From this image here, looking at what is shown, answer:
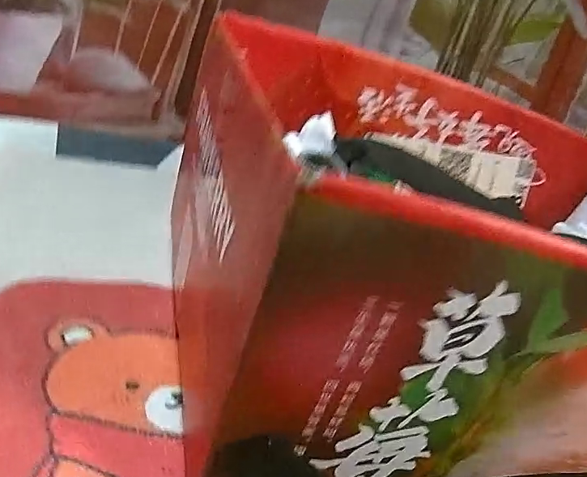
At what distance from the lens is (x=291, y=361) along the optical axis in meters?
0.16

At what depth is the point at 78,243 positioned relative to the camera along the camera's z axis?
31.3cm

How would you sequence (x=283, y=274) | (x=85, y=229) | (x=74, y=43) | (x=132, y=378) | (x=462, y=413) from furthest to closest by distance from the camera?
(x=74, y=43), (x=85, y=229), (x=132, y=378), (x=462, y=413), (x=283, y=274)

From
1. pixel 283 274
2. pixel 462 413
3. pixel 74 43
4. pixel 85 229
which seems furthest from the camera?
pixel 74 43

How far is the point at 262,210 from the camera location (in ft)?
0.51

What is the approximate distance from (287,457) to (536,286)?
0.09 metres

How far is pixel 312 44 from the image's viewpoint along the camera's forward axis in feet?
1.10

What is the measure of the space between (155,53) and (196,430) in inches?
18.85

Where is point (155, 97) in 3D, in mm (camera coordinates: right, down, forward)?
(-140, -152, 610)

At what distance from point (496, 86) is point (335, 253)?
62.5cm

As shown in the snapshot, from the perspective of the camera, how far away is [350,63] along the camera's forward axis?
0.34m

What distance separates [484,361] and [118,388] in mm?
143

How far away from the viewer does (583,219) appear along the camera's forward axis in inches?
16.20

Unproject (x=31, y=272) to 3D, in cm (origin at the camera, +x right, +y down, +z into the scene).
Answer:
(-12.9, 1.4, 27.7)

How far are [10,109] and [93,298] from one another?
15.41 inches

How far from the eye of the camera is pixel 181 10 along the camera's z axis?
56.7cm

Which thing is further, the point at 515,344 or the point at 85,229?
the point at 85,229

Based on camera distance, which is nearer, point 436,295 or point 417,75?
point 436,295

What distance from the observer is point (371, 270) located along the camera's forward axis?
14.6cm

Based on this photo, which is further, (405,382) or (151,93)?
(151,93)

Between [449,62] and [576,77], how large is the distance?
0.19 meters

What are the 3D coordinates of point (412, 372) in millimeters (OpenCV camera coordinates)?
(34, 37, 166)

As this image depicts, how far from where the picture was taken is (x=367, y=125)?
36.4 centimetres
